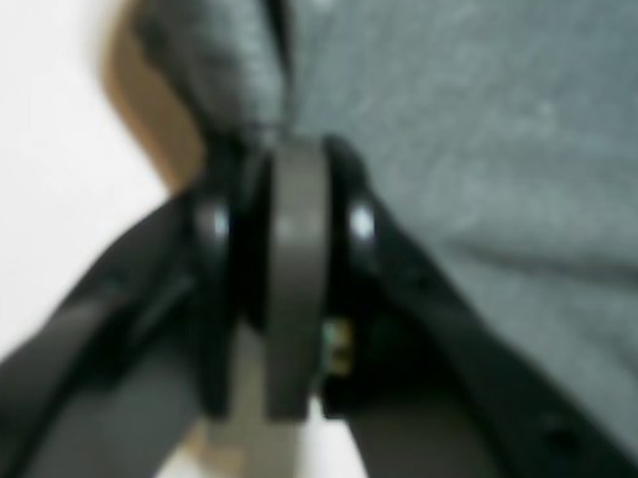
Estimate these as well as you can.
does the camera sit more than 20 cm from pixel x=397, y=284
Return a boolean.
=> False
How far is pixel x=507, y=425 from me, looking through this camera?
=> The depth is 6.7 cm.
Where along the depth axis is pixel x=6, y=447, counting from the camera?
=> I'd estimate 5.9 cm.
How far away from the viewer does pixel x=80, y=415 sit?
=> Somewhere near 6.7 cm.
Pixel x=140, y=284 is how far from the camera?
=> It's roughly 8.4 cm from the lens.
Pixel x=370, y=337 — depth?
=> Looks like 9.2 cm.
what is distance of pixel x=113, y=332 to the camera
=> The camera is 7.6 cm from pixel x=113, y=332.
